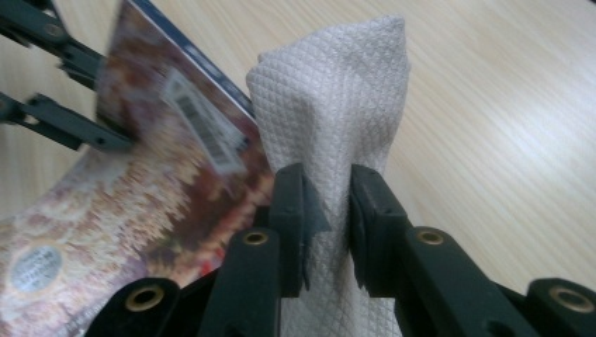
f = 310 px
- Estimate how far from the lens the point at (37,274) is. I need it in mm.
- That's 165 mm.
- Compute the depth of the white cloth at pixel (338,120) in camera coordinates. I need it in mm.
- The white cloth at pixel (338,120) sits about 91 mm away.
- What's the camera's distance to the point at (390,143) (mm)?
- Approximately 113 mm.
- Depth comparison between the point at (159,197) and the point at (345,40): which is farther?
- The point at (159,197) is further away.
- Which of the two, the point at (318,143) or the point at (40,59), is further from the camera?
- The point at (40,59) is the more distant one.
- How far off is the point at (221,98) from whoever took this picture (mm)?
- 111 mm, roughly.
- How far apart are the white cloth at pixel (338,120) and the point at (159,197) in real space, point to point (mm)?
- I get 112 mm.
